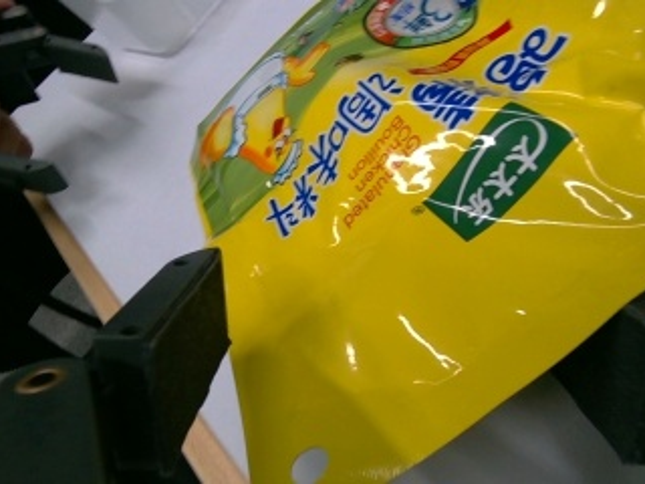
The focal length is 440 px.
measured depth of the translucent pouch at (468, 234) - Not in view
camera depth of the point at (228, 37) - 30.0 cm
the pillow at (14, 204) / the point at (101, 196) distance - Not found
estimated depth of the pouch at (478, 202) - 8.6 cm
